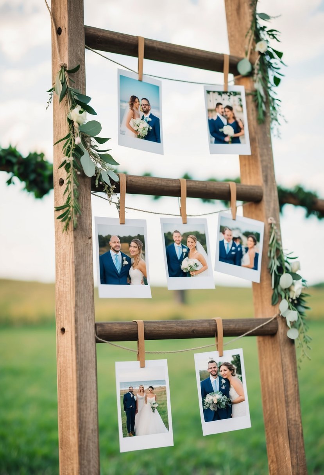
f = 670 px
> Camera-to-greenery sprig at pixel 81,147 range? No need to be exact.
roughly 1.08 m
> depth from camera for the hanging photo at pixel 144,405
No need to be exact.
roughly 1.08 m
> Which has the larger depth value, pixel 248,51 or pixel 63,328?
pixel 248,51
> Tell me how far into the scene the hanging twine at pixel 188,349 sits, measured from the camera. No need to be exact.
roughly 1.15 m
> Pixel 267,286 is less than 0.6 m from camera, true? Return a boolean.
false
